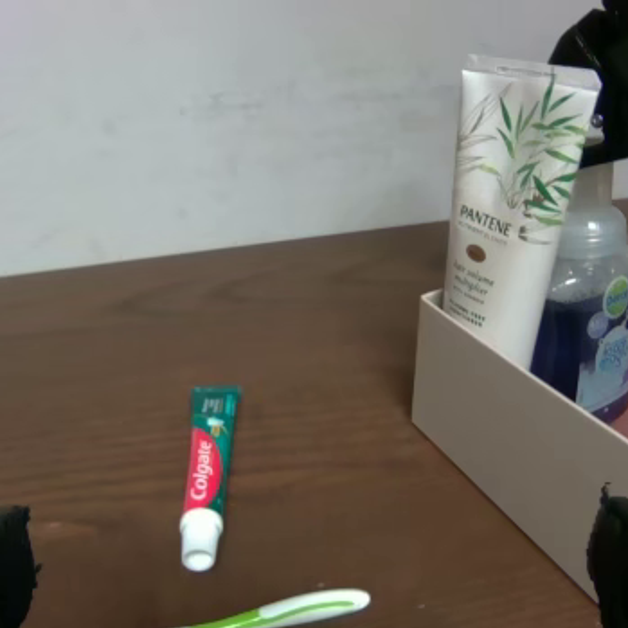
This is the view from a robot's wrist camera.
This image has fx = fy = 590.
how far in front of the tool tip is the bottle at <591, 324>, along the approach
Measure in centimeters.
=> 20.3 centimeters
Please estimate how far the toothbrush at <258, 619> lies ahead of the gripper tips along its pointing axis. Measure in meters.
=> 0.101 meters
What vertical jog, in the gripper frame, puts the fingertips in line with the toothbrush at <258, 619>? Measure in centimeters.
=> 15.6 centimeters down
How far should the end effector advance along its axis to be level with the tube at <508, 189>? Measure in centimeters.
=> 19.6 centimeters
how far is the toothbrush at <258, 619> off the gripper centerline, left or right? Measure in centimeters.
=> 1.8 centimeters left
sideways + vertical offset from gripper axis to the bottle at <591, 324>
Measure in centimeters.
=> 15.2 centimeters right, then 6.1 centimeters down
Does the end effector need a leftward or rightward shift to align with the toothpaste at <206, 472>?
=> Left
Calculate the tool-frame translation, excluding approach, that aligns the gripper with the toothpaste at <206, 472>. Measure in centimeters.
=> 5.1 centimeters left, then 13.7 centimeters down
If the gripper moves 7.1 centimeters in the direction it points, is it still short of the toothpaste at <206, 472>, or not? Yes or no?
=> Yes
